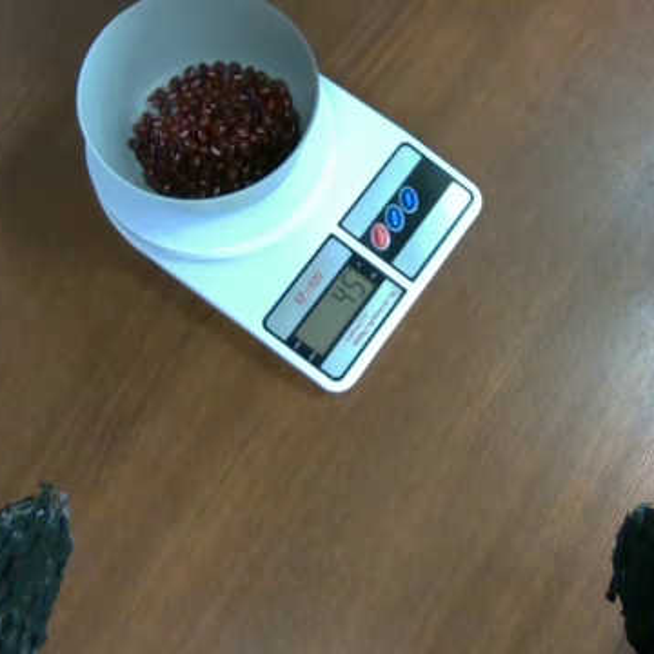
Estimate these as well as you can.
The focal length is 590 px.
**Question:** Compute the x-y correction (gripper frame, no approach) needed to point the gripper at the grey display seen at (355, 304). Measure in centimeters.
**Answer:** 0.2 to the right, then 6.6 down

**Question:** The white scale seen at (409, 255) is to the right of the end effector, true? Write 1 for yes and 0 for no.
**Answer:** 1

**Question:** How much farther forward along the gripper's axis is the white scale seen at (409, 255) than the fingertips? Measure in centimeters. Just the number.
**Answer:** 26.3

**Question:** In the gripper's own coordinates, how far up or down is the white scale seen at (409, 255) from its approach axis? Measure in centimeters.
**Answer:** 4.3 down

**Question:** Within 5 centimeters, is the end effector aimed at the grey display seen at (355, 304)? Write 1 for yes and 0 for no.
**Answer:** 0

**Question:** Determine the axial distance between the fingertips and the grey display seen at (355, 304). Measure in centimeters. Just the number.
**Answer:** 24.3

